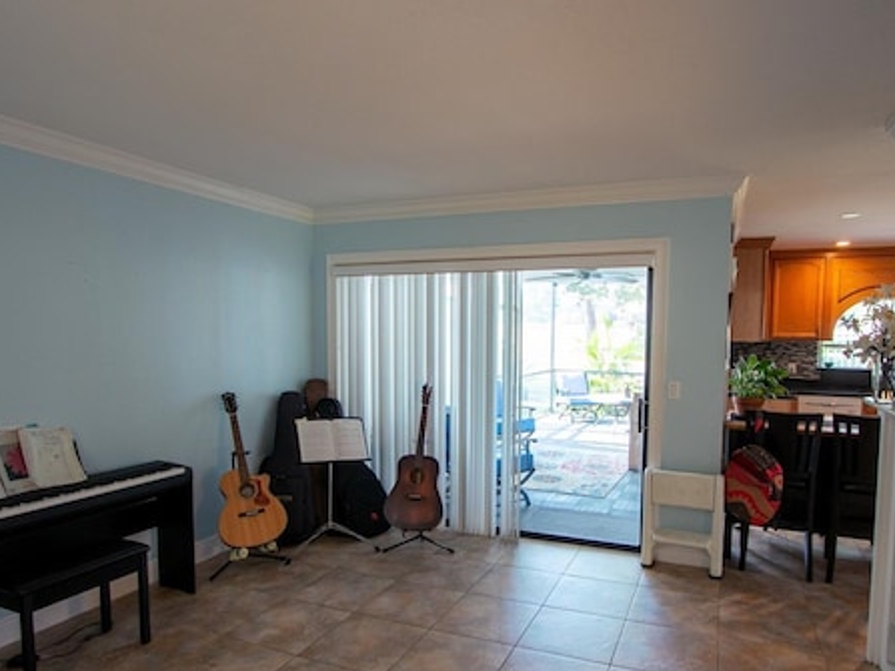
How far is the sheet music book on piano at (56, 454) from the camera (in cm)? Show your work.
Opposite edges: (42, 426), (59, 486)
Real span ≈ 29.3 cm
Span in pixels = √((59 - 42)² + (486 - 426)²) = 62 px
Focal length ≈ 580 px
Distance = focal length × real span / span in pixels = 580 × 29.3 / 62 = 274.1 cm
